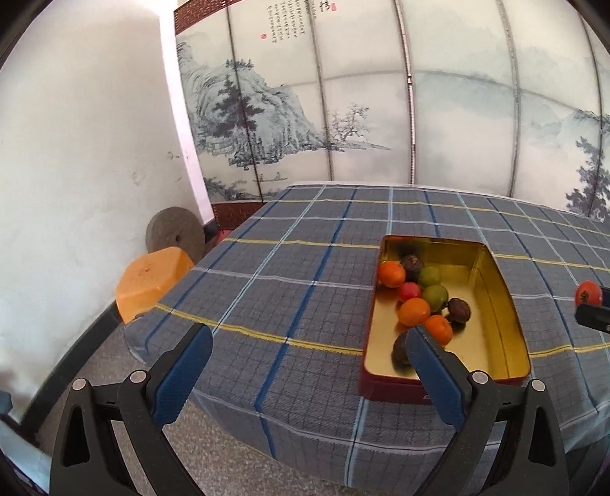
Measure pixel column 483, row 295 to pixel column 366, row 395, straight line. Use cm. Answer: ~22.8 centimeters
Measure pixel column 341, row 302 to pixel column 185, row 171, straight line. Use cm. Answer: ~170.9 centimeters
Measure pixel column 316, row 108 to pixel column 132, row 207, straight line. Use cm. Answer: ~123.8 centimeters
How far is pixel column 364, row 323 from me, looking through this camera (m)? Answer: ~0.280 meters
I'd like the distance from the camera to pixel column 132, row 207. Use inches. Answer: ~47.6 inches
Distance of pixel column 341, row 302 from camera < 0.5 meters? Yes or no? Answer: yes
